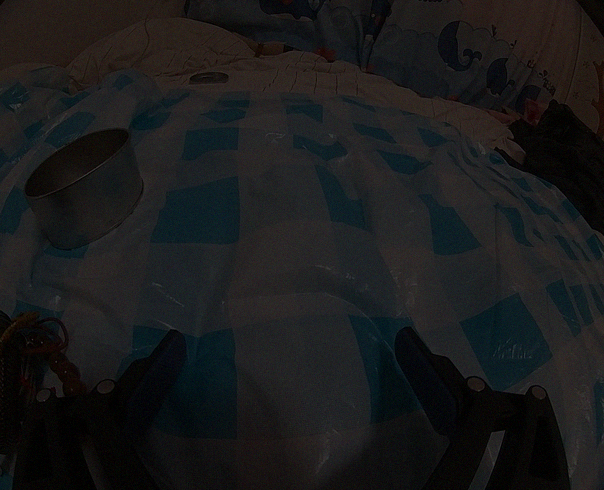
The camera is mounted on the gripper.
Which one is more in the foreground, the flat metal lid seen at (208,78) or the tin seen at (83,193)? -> The tin
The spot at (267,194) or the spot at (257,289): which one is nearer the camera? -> The spot at (257,289)
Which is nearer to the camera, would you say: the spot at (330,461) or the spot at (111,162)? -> The spot at (330,461)
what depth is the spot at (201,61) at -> 24.5 inches
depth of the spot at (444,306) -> 5.6 inches
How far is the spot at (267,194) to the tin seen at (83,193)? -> 4.8 inches
